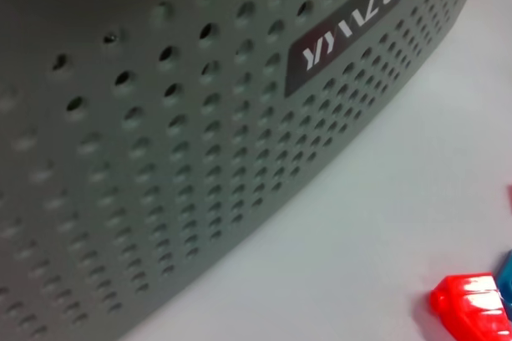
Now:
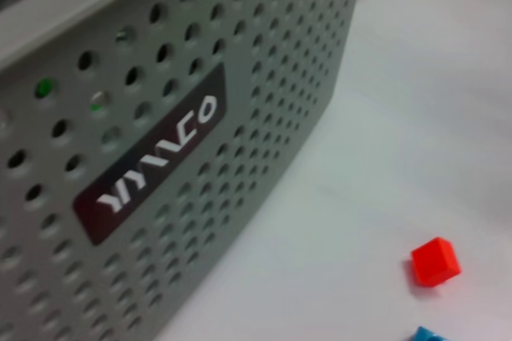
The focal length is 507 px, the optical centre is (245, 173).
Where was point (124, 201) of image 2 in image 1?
[315, 60]
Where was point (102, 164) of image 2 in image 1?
[318, 17]
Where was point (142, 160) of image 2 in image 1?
[339, 25]
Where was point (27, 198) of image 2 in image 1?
[269, 31]
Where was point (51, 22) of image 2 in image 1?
out of view
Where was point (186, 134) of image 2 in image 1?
[371, 11]
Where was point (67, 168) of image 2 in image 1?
[298, 12]
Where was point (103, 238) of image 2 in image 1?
[291, 92]
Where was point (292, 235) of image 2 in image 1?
[403, 146]
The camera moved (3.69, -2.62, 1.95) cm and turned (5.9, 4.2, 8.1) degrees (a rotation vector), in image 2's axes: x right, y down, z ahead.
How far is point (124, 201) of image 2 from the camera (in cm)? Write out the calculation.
In image 1: (315, 60)
Lens distortion: small
Without the rotation = (315, 60) rotated by (-5.9, -4.2, -8.1) degrees = (264, 108)
Parallax in x = 264 − 124 = 140 px
Pixels from centre = 264 − 245 = 19 px
Depth = (focal length × move right − pixels from centre × move ahead) / parallax = (507 × 3.69 − 19 × 1.95) / 140 = (1870.83 − 37.05) / 140 = 1833.78 / 140 = 13.1 cm
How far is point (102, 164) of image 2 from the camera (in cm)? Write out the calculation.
In image 1: (318, 17)
Lens distortion: small
Without the rotation = (318, 17) rotated by (-5.9, -4.2, -8.1) degrees = (261, 67)
Parallax in x = 261 − 102 = 159 px
Pixels from centre = 261 − 245 = 16 px
Depth = (focal length × move right − pixels from centre × move ahead) / parallax = (507 × 3.69 − 16 × 1.95) / 159 = (1870.83 − 31.2) / 159 = 1839.63 / 159 = 11.6 cm
